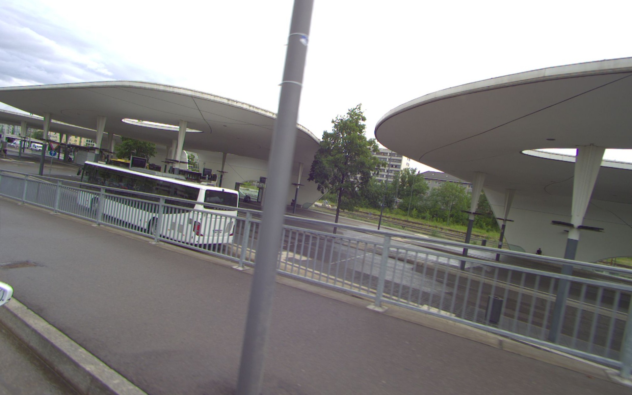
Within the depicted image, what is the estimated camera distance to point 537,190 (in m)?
26.6

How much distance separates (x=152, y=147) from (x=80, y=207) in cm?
5871

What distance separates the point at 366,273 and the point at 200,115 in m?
13.3

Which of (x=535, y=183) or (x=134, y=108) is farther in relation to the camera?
(x=535, y=183)

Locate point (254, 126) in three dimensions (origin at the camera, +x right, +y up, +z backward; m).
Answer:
(-4.03, 4.92, -20.71)

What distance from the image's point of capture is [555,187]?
23.0m

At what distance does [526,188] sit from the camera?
26.5 m

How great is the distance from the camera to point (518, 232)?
38.5 m

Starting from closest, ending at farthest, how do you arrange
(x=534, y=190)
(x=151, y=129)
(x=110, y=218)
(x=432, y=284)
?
1. (x=110, y=218)
2. (x=432, y=284)
3. (x=534, y=190)
4. (x=151, y=129)

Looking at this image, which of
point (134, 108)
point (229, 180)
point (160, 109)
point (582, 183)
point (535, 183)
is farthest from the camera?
point (229, 180)

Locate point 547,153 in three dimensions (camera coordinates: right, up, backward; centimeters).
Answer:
(1225, 269, -1732)

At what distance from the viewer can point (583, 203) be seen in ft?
36.8

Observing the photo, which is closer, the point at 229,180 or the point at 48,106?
the point at 48,106

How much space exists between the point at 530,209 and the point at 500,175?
2005 cm

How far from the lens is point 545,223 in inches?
1460

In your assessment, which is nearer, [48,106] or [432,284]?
[432,284]

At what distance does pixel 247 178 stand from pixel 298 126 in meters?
61.1

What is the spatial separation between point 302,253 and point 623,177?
822 inches

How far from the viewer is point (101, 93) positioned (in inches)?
794

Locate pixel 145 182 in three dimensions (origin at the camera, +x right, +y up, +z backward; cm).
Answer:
(-926, 122, -1752)

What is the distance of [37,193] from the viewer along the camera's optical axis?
33.7 feet

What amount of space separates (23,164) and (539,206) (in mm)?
75888

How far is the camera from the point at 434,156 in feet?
62.2
